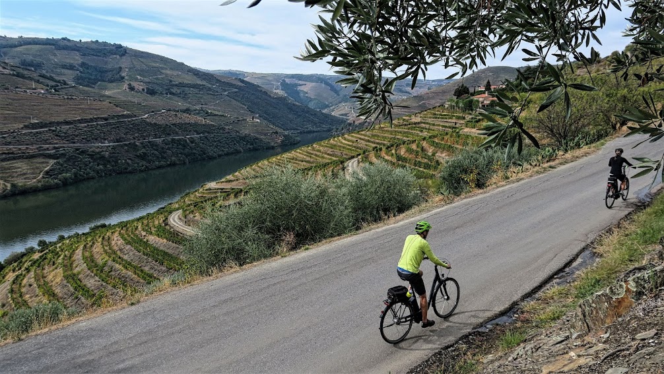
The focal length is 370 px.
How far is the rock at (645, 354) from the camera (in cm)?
364.1
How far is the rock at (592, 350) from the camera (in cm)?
418.0
